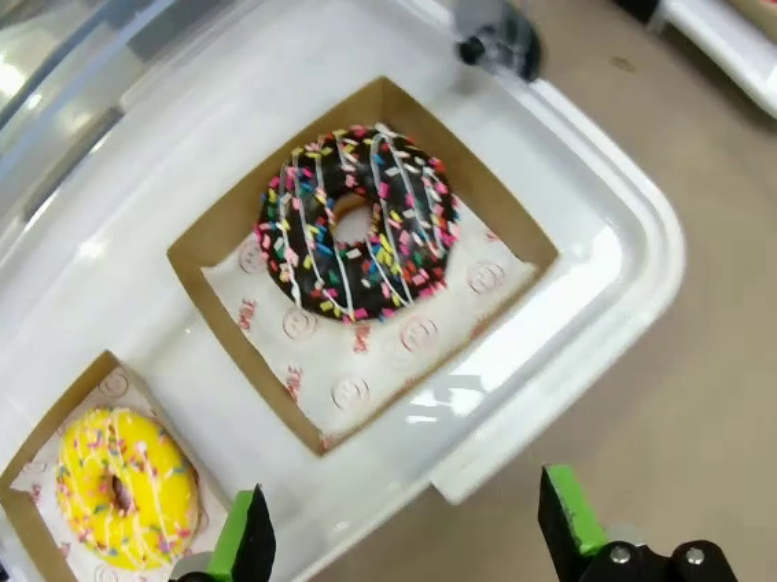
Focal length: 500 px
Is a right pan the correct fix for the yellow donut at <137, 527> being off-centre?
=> no
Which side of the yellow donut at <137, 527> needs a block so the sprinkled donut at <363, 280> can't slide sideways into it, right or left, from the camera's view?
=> right
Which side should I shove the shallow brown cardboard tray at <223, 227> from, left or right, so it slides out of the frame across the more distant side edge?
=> left
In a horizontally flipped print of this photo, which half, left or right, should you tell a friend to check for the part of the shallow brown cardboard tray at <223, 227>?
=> right
